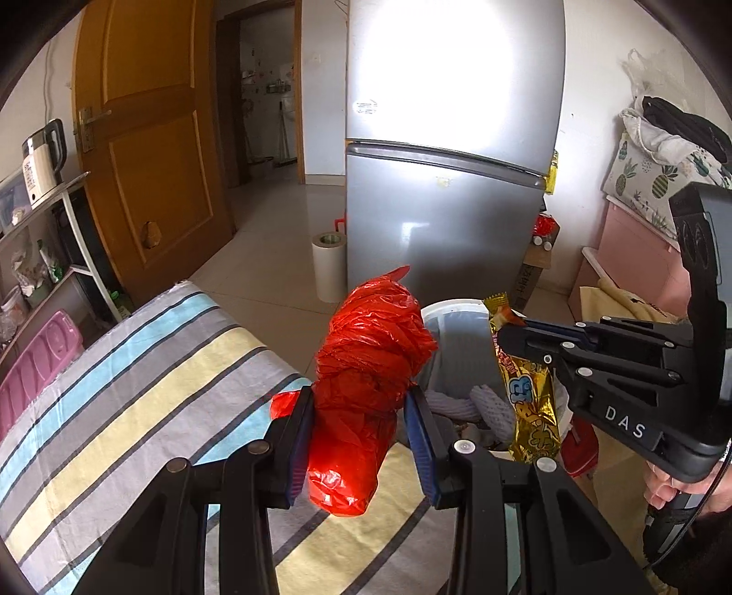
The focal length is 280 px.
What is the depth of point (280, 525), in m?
0.149
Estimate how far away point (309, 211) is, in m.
1.837
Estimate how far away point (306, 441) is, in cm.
9.1
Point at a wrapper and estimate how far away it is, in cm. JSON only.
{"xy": [525, 384], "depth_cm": 14.1}
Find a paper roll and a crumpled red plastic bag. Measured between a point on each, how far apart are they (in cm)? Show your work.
Paper roll: pixel (328, 265), depth: about 97.7 cm
Crumpled red plastic bag: pixel (366, 366), depth: about 10.7 cm
Offset across the image: about 24.3 cm
Depth offset = 97.7 - 10.7 = 87.0 cm
Distance = sqrt(offset across the image^2 + depth offset^2) = sqrt(24.3^2 + 87.0^2) = 90.3 cm
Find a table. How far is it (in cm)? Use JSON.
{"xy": [137, 380], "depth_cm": 22.5}
